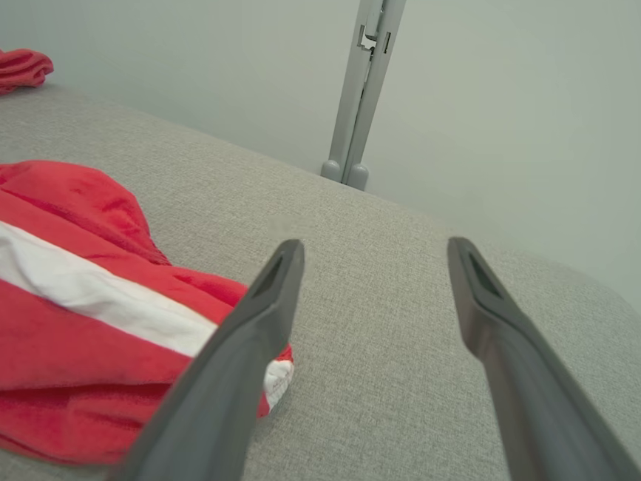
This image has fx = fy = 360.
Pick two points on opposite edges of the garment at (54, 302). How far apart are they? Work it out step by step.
Real size ≈ 15.0 cm
Opposite edges: (31, 455), (75, 165)
Size in the image = √((75 - 31)² + (455 - 165)²) = 293 px
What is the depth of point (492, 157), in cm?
67.9
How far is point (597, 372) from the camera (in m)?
0.288
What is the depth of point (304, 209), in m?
0.360
